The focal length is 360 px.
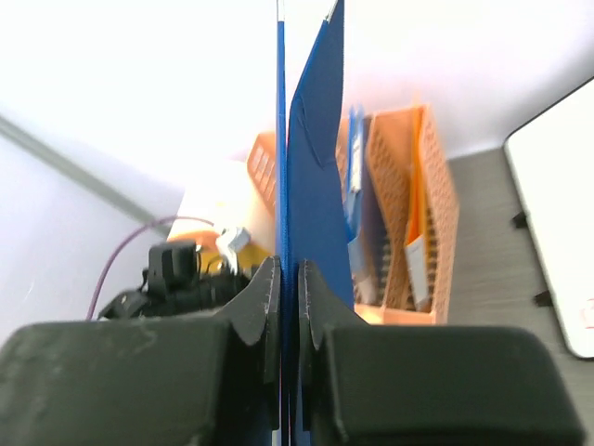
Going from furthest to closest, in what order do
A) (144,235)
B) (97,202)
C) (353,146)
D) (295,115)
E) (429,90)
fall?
(144,235), (97,202), (429,90), (353,146), (295,115)

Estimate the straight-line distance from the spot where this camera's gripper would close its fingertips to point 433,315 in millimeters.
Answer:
473

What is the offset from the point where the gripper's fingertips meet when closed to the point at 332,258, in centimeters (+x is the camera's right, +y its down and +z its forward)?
(2.0, 0.0, 3.3)

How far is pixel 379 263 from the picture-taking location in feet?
2.241

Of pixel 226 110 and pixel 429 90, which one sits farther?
pixel 226 110

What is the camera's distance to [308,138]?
16.0 cm

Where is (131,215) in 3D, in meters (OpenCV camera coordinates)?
(-0.493, -0.022, 1.068)

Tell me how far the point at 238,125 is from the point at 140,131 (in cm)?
23.2

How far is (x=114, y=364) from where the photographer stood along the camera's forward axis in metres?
0.032

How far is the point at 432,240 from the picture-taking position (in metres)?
0.588

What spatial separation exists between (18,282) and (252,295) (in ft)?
3.021

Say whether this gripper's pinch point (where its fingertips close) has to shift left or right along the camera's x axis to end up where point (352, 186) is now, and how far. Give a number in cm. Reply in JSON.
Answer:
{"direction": "right", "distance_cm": 7.5}

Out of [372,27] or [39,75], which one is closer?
[372,27]

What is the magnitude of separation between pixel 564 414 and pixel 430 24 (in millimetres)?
654

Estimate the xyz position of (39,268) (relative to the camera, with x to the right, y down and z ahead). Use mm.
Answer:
(-598, 105, 830)

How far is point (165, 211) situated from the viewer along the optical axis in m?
1.096

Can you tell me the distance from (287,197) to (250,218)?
0.574 meters

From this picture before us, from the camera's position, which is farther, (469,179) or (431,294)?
(469,179)

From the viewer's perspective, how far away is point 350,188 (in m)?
0.485

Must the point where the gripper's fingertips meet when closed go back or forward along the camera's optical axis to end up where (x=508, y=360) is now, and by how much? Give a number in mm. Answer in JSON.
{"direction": "back", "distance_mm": 117}

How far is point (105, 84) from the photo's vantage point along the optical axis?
28.16 inches

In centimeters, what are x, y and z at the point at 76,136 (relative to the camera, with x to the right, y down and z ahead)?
(-52.1, -20.3, 84.6)

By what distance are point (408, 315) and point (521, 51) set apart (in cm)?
46.8

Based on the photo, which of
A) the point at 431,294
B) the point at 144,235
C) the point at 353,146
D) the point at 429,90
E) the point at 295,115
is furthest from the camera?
the point at 144,235

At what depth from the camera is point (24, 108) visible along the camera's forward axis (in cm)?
78.5

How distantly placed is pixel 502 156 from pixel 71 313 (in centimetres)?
103.5

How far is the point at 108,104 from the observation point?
75.9cm
